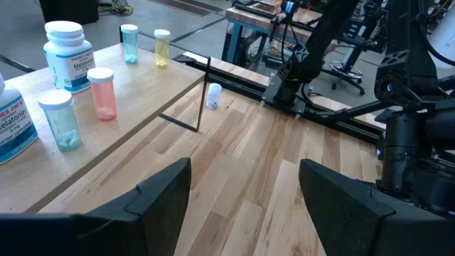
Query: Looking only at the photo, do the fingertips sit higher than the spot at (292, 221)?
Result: Yes.
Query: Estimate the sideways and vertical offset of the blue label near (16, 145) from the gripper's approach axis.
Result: It's 21.7 cm left and 3.5 cm down in the gripper's frame.
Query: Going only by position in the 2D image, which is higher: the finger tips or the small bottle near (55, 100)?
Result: In the 2D image, the small bottle near (55, 100) appears higher than the finger tips.
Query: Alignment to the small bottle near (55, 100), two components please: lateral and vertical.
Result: Move 17.0 cm left and 0.9 cm up.
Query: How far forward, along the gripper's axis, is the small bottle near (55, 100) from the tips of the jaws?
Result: About 10.9 cm along the axis.
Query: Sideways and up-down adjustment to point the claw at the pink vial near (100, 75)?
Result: You'd go 15.4 cm left and 2.6 cm up.
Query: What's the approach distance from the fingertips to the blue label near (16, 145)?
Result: 10.6 cm more.
